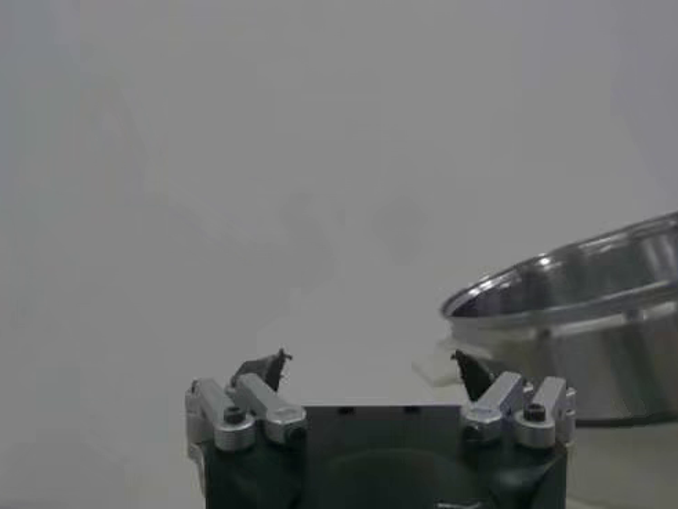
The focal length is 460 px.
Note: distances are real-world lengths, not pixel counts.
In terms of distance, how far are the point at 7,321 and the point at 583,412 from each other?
70.9cm

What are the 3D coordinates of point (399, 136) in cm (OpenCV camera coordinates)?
(9.0, -17.4, 66.9)

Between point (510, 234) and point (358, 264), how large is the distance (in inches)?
9.23

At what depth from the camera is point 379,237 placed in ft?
2.18

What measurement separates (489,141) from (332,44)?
273mm

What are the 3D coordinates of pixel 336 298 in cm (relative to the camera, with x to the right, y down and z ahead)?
(-0.4, 6.3, 66.3)

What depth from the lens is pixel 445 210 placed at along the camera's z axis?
0.67m

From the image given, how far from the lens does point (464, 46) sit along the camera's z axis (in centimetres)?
67.9

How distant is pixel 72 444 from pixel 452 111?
0.73m

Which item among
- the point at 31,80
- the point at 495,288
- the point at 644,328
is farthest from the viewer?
the point at 31,80

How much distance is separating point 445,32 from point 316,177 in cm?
29.3

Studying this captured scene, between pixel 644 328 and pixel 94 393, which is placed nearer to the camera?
pixel 644 328

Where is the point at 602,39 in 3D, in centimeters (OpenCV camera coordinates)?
(41.5, -33.7, 70.1)

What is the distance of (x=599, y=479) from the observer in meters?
0.26

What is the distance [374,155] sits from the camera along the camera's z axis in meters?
0.67

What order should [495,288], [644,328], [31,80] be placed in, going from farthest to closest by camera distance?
[31,80], [495,288], [644,328]

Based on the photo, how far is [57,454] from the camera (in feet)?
2.10

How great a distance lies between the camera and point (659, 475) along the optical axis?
0.803 feet

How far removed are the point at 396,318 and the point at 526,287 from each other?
0.752 feet

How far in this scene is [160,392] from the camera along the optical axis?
64.8cm

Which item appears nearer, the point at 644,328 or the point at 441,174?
the point at 644,328

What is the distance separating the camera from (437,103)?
674 mm

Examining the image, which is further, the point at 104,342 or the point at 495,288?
the point at 104,342
